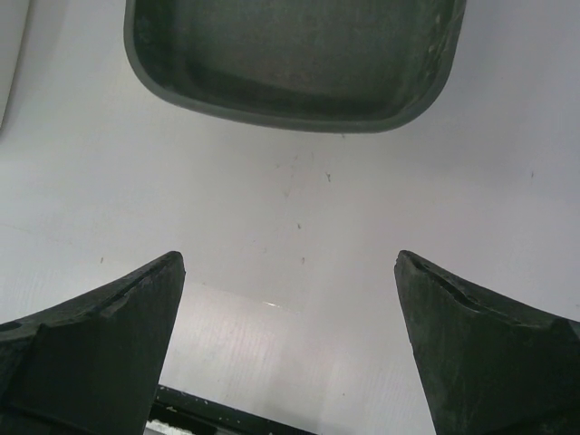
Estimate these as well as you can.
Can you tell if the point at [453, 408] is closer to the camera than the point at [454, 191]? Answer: Yes.
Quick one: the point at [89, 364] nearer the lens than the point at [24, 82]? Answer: Yes.
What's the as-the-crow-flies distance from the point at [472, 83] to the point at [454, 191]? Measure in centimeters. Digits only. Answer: 9.7
